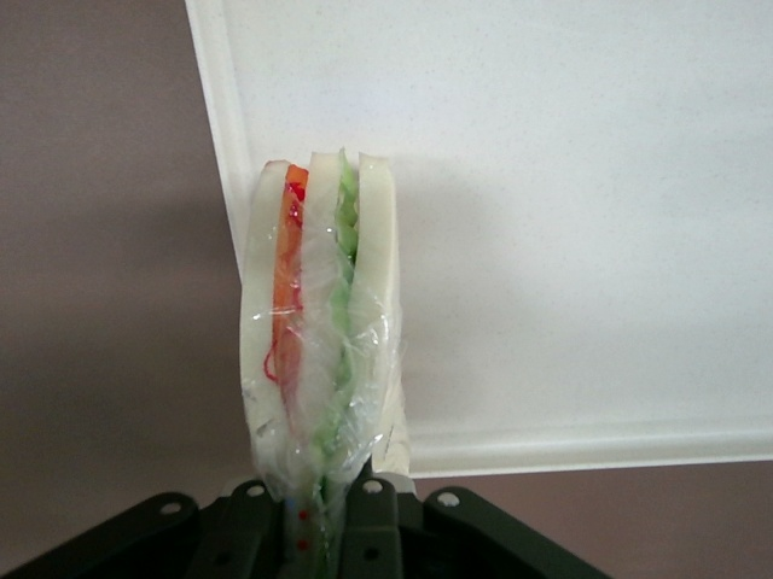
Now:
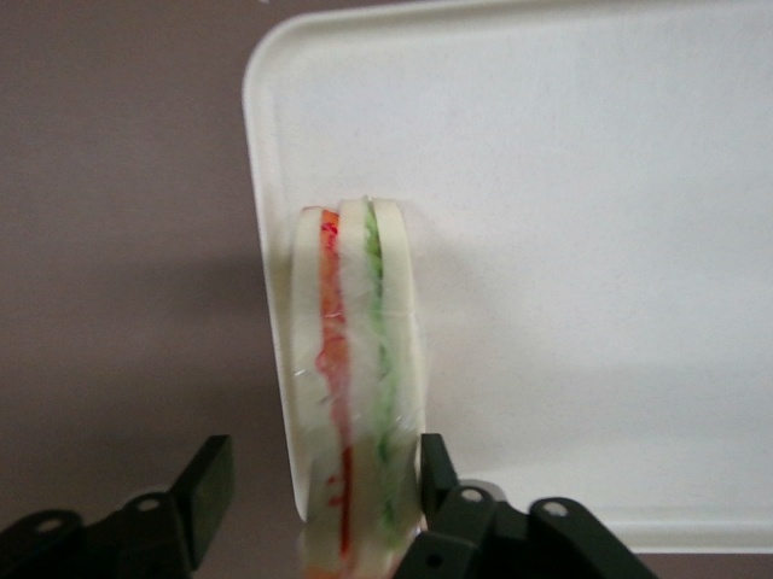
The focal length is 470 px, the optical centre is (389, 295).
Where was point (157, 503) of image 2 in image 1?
on the gripper
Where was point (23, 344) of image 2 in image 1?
out of view
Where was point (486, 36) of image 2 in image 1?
out of view
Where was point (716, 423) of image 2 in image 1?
[711, 334]
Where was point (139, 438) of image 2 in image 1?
[98, 376]
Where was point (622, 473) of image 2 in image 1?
[612, 389]
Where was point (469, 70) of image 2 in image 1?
out of view
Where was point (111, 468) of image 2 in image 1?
[71, 409]
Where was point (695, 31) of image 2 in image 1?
out of view
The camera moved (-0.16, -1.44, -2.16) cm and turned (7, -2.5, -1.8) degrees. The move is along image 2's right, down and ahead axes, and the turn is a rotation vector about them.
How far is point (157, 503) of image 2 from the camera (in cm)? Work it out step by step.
Match in image 1: it moves with the camera, so can't triangulate
Estimated depth ≈ 11.0 cm
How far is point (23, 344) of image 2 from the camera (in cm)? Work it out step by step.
Match in image 1: out of view, so can't triangulate
Estimated depth ≈ 26.3 cm
